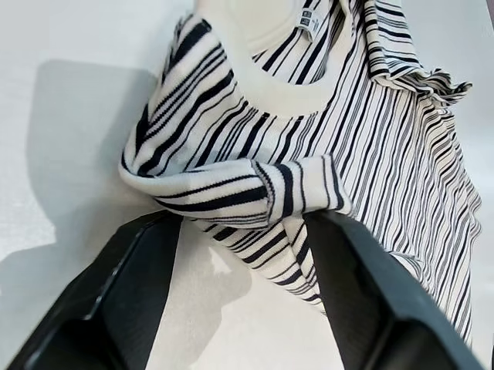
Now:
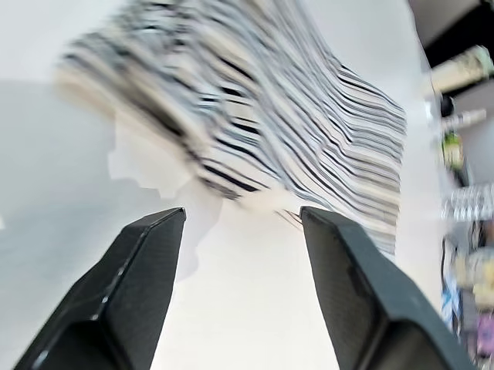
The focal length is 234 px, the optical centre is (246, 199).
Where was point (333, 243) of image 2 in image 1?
on the gripper
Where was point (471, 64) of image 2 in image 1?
out of view
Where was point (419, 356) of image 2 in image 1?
on the gripper
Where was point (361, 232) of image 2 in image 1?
on the gripper
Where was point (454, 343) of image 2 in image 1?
on the gripper
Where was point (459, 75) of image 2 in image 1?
out of view
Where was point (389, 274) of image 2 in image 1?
on the gripper
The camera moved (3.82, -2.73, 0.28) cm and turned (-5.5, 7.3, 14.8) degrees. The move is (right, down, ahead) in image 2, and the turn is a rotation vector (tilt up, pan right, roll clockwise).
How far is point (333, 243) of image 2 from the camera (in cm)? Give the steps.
Match in image 1: it moves with the camera, so can't triangulate
Depth ≈ 6.9 cm
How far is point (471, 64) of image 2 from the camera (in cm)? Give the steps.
Match in image 1: out of view, so can't triangulate
Depth ≈ 72.4 cm
